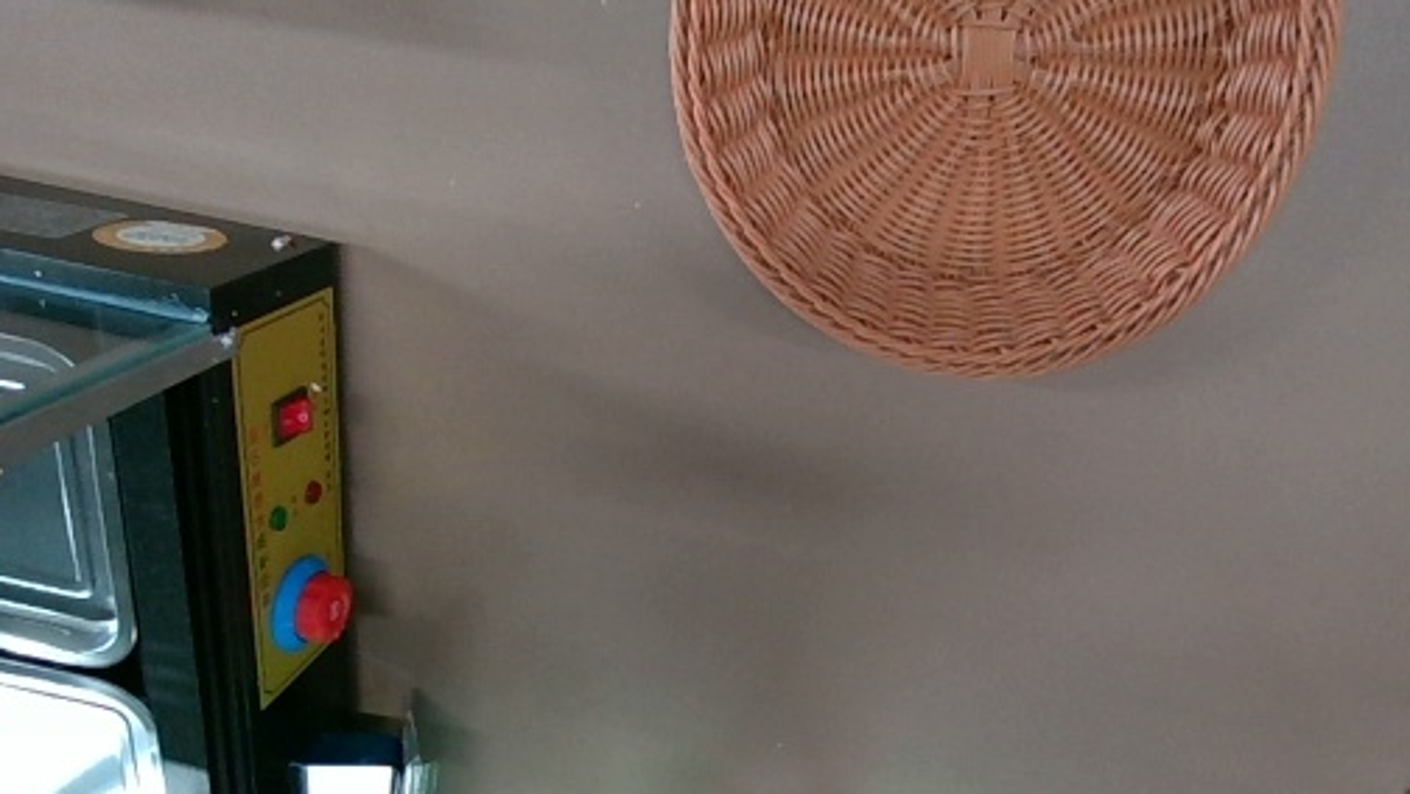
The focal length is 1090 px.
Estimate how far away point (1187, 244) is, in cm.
52.6
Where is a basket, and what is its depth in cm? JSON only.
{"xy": [1000, 82], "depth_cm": 52.9}
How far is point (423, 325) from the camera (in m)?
0.64
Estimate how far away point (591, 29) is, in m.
0.55
